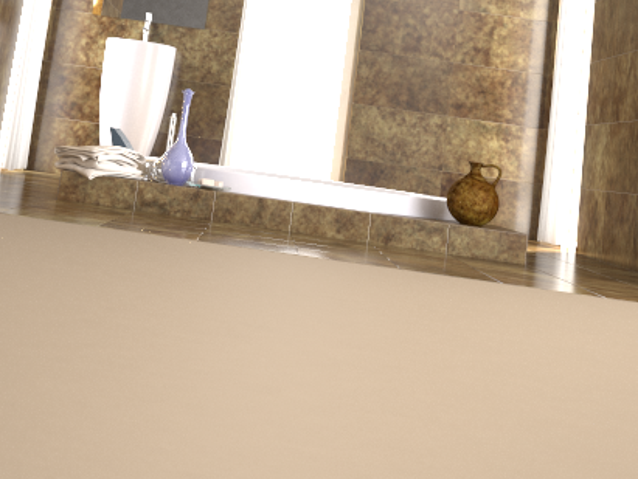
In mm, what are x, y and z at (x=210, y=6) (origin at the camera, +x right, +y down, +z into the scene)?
(-727, -1515, 9025)

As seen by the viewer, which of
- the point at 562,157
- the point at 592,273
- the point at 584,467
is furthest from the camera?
the point at 562,157

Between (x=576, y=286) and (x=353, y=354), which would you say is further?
(x=576, y=286)

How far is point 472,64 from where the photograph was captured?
29.9 feet

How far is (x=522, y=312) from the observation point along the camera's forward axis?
12.0 feet

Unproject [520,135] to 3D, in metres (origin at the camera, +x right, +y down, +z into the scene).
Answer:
(1.34, -0.68, 9.16)

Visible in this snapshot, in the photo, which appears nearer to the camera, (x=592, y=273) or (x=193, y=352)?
(x=193, y=352)

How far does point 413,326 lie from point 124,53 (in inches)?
235

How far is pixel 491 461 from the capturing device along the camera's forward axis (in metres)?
1.66

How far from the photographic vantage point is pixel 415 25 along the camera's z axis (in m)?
9.09

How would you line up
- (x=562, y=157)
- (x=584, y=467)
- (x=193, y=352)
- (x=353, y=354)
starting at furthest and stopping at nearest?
1. (x=562, y=157)
2. (x=353, y=354)
3. (x=193, y=352)
4. (x=584, y=467)

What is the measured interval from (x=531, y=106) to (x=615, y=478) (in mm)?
7639

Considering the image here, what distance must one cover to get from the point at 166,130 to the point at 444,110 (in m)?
1.85

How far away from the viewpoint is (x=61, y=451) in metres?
1.39

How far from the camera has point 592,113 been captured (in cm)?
782

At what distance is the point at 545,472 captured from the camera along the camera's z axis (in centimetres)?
165

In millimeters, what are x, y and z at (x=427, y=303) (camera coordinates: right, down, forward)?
(268, 146, 3536)

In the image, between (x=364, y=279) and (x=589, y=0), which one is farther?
(x=589, y=0)

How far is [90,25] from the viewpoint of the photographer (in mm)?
9000

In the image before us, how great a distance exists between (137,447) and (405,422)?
470 millimetres

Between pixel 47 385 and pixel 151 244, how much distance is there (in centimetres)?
245

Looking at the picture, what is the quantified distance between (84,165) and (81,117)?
3.24 m

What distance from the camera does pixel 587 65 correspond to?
8902 millimetres
